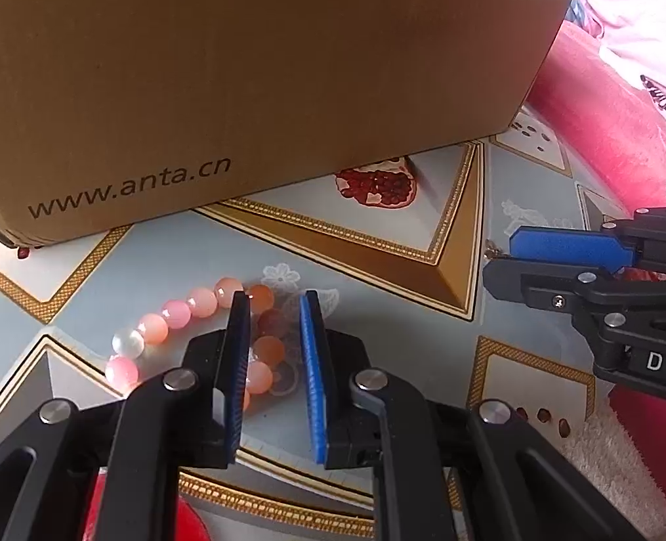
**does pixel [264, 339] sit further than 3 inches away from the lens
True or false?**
true

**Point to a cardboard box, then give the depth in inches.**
[234, 83], 4.1 inches

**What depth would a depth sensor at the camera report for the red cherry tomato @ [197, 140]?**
This image doesn't seem to have a red cherry tomato in it.

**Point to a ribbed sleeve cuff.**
I can't tell, because I don't see any ribbed sleeve cuff.

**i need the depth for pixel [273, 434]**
approximately 4.4 inches

